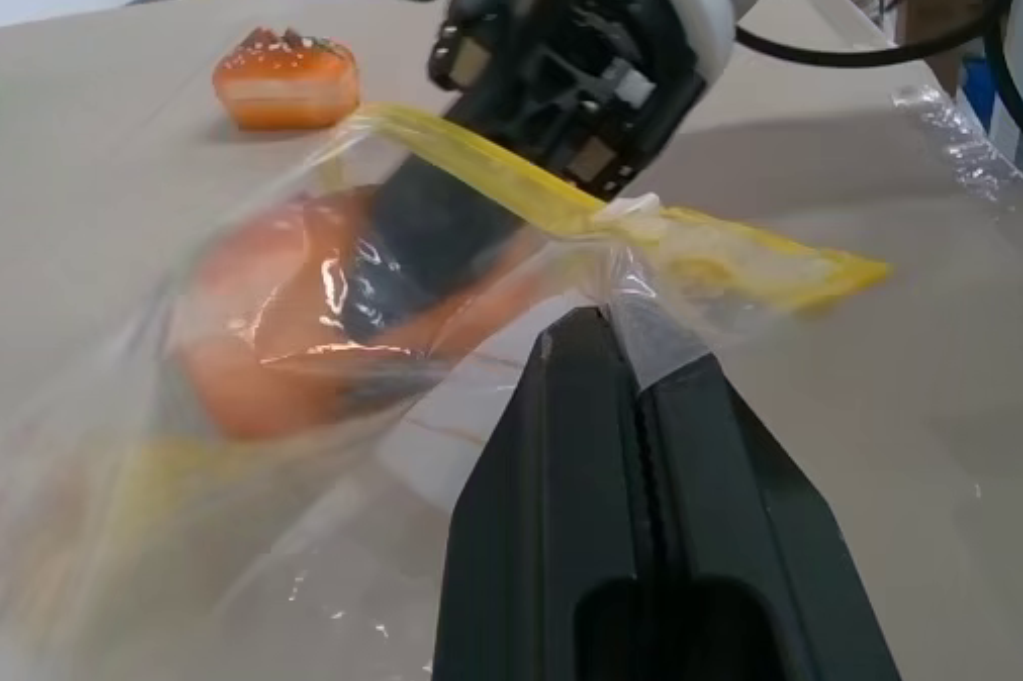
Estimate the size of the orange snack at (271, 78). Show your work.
True span ≈ 7.2 cm
Edges: (213, 78), (356, 78)
Apparent span = 356 - 213 = 143 px
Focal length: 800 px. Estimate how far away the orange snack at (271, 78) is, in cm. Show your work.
Depth = focal length · true span / apparent span = 800 · 7.2 / 143 = 40.3 cm
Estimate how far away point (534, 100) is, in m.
0.18
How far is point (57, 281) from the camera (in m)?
0.31
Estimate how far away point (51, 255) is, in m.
0.33
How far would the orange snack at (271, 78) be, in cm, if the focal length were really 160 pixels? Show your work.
Depth = focal length · true span / apparent span = 160 · 7.2 / 143 = 8.1 cm
